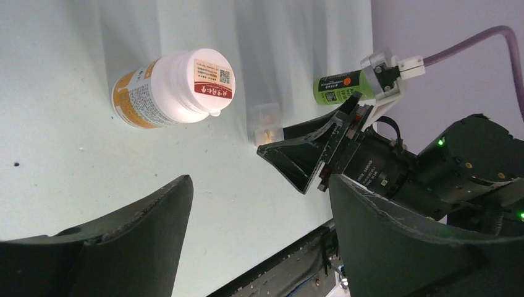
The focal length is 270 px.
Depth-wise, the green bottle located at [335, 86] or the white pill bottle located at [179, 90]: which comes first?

The white pill bottle

